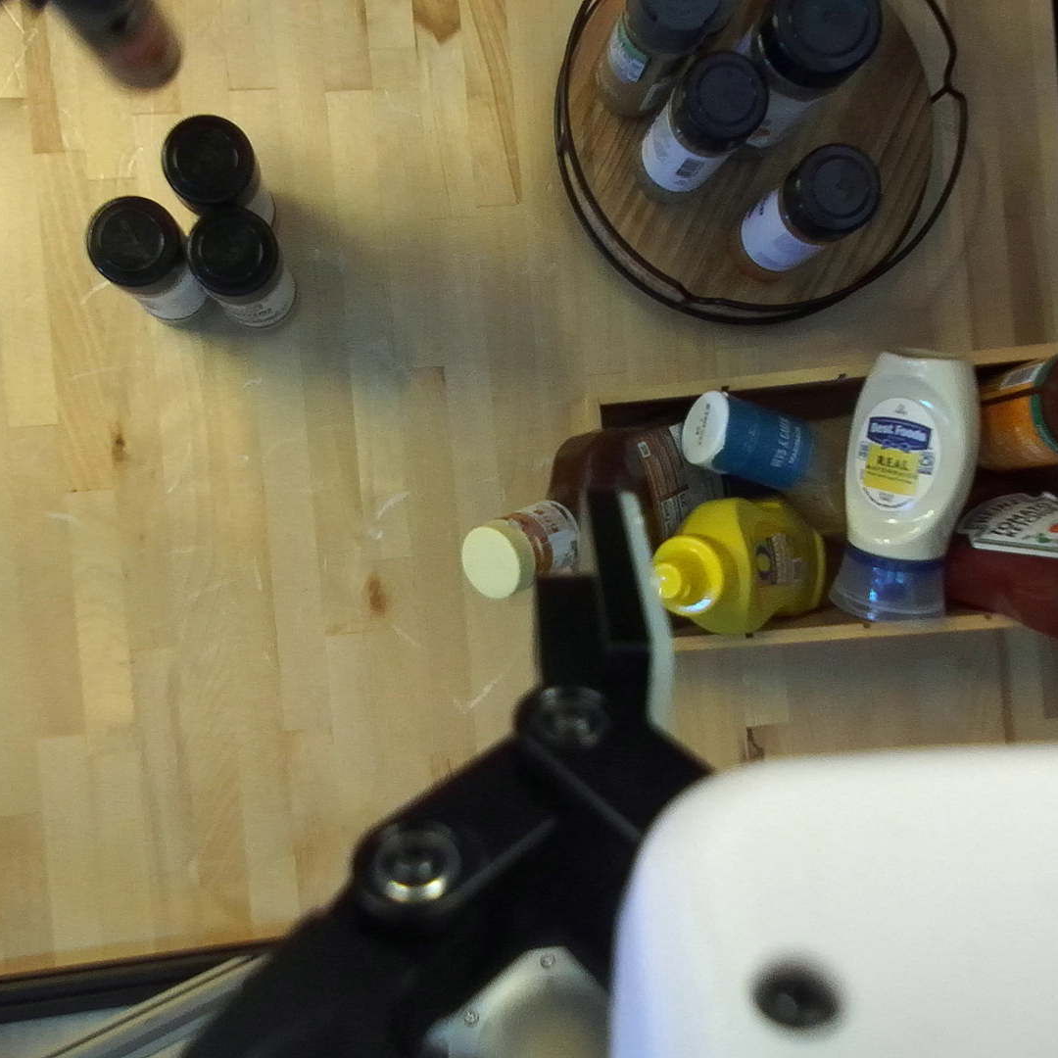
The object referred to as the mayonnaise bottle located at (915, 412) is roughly 14 cm long.
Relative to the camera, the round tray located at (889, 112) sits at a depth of 63 cm.
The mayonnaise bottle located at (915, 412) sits 51 cm from the camera.
